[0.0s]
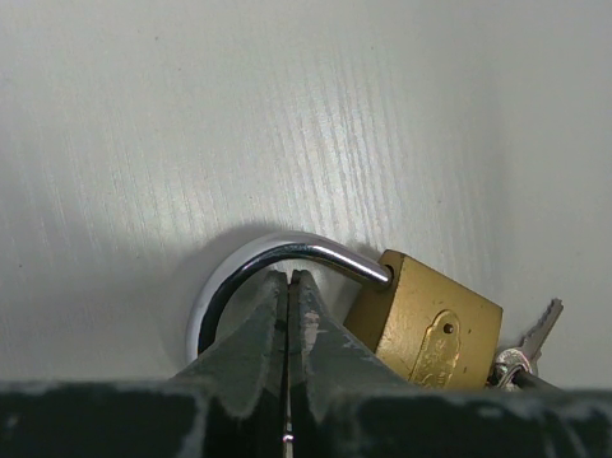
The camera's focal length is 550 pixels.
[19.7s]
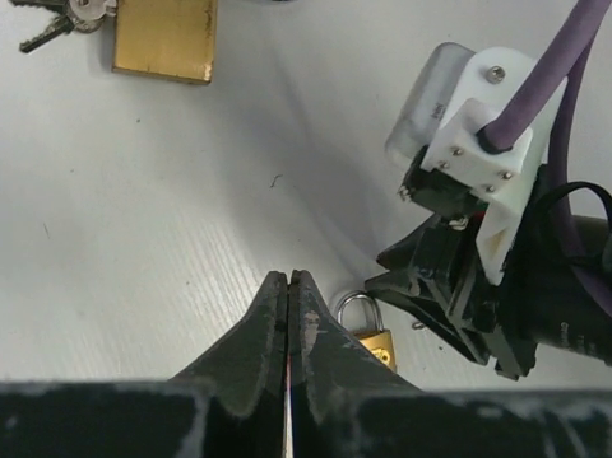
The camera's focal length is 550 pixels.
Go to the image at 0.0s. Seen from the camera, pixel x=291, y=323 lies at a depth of 108mm.
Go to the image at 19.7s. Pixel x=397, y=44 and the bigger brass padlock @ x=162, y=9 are 150mm apart.
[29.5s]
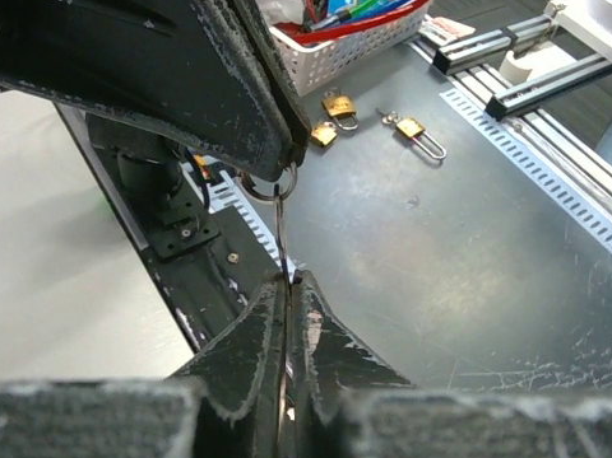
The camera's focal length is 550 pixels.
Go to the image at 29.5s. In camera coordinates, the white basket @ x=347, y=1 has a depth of 791mm.
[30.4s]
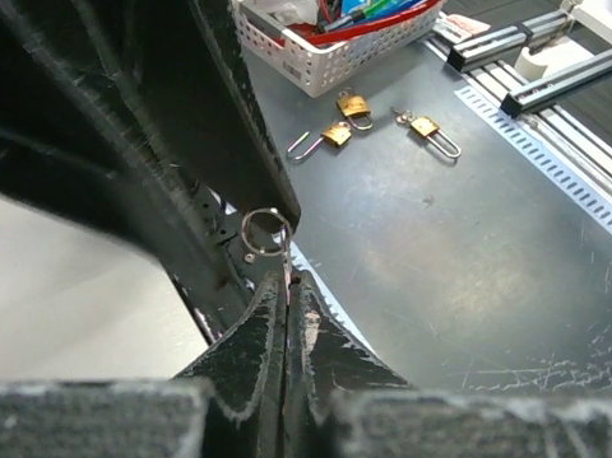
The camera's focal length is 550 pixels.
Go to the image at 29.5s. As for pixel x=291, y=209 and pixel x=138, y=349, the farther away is pixel x=291, y=209.
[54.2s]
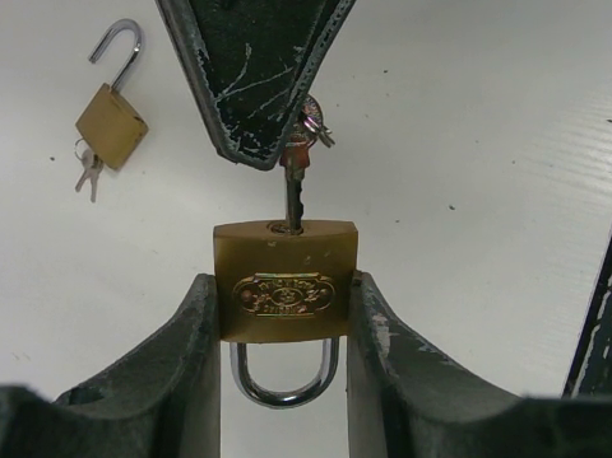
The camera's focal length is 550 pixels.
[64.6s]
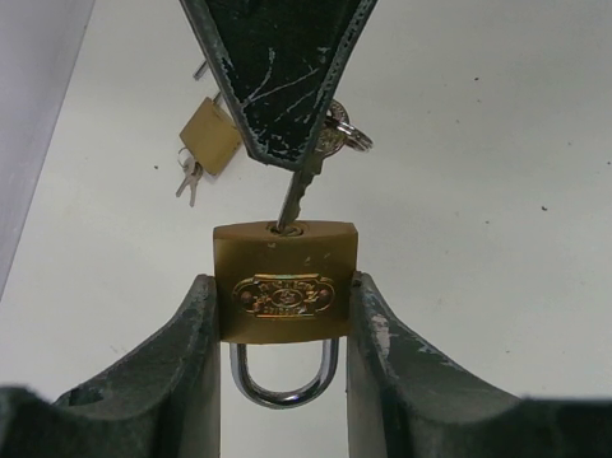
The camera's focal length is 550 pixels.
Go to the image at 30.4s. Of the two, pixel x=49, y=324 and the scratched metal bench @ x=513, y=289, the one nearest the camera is pixel x=49, y=324.
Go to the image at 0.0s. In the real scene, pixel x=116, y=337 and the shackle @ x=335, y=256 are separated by 61mm, point to point.
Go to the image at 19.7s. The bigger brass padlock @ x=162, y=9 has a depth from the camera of 276mm.
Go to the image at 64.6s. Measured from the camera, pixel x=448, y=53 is 426mm away.
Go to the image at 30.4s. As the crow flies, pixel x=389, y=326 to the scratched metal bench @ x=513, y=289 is 148mm.
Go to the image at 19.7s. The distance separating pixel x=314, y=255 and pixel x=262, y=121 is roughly 83mm.
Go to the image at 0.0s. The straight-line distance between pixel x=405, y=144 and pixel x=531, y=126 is 61mm.
